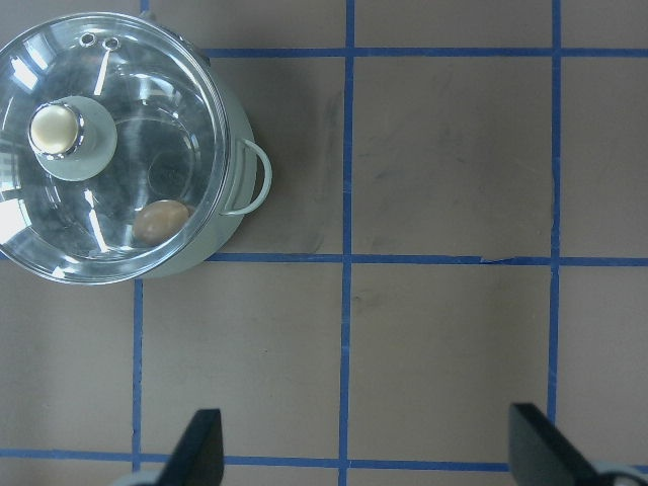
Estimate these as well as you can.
Lining up the fingers on the egg at pixel 163,218 means moving them 18 centimetres left and 5 centimetres up.
The egg at pixel 163,218 lies ahead of the gripper tips, along the gripper axis, by 31 centimetres.
